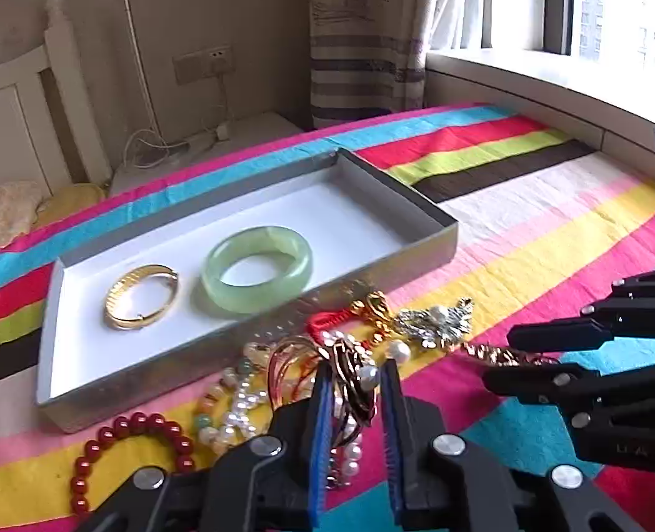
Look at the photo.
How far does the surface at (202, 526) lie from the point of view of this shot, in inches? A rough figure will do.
It's about 2 in away.
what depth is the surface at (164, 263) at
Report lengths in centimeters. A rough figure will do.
The surface at (164, 263) sits about 30 cm away.
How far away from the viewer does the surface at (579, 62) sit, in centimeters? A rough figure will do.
It's about 65 cm away.
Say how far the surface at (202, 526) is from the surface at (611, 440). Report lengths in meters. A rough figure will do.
About 0.12 m, straight-line.
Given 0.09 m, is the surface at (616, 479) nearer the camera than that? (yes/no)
No
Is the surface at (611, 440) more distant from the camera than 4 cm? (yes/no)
Yes
